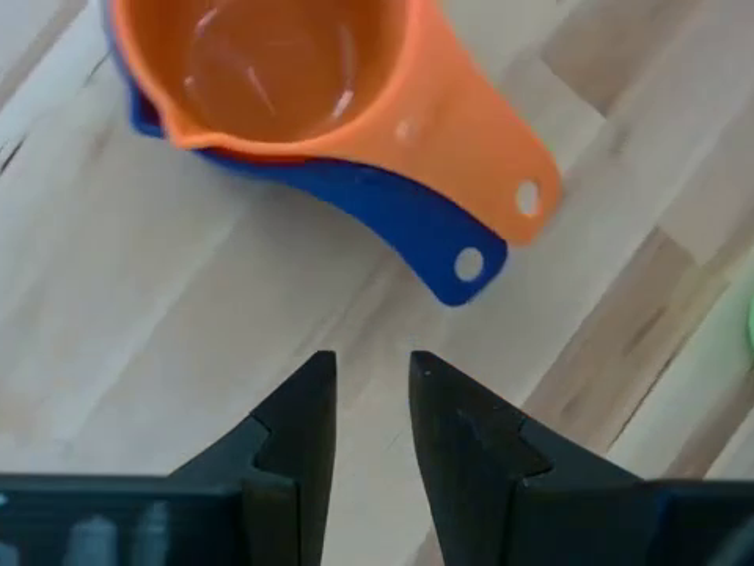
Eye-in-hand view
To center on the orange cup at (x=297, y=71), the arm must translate left.
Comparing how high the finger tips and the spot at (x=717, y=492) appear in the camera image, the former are higher.
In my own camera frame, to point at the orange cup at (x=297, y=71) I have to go up.
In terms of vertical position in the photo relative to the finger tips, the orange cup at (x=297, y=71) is further up.
